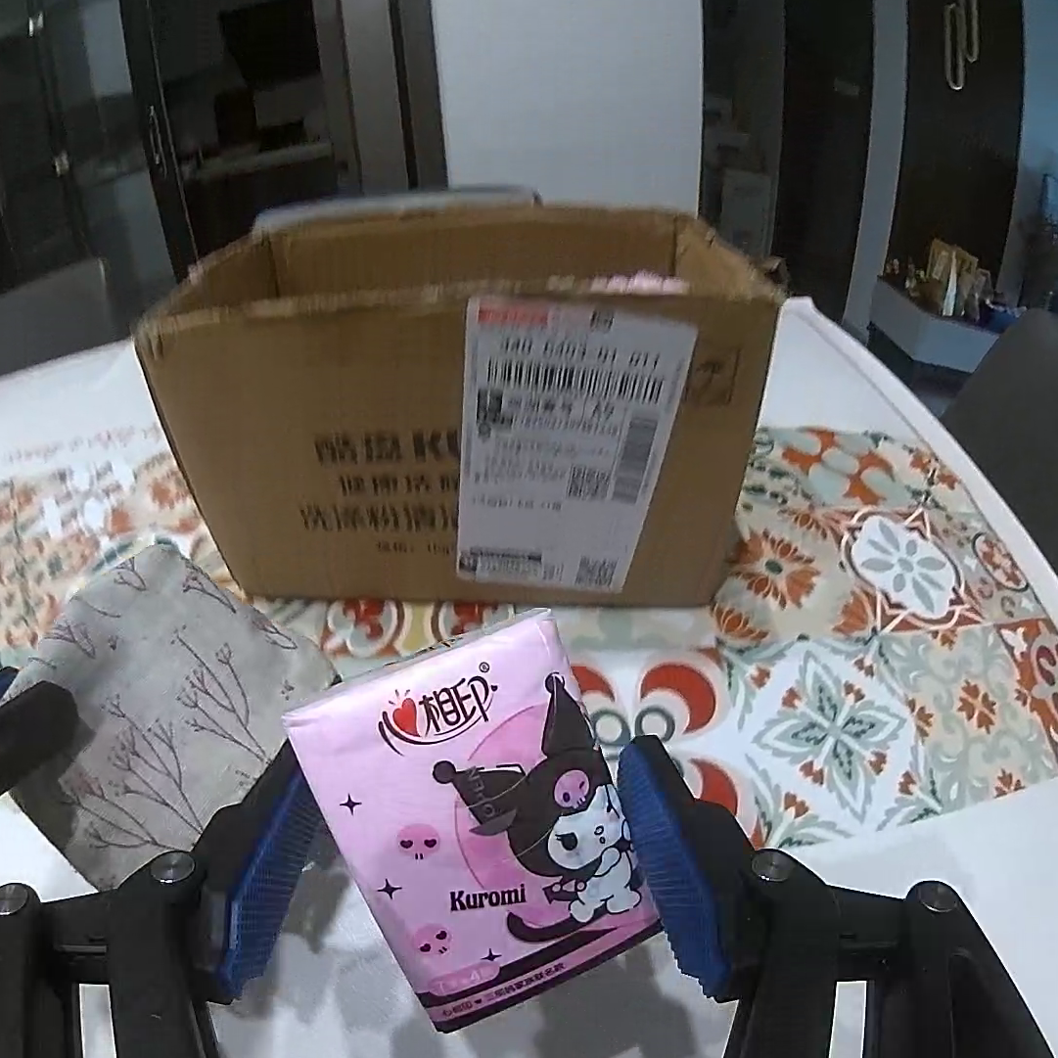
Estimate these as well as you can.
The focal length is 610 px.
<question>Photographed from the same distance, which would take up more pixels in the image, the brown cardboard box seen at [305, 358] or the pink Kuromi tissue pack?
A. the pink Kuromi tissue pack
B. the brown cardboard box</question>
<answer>B.</answer>
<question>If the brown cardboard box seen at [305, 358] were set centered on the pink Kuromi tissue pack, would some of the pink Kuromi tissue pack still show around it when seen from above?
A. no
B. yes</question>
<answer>A.</answer>
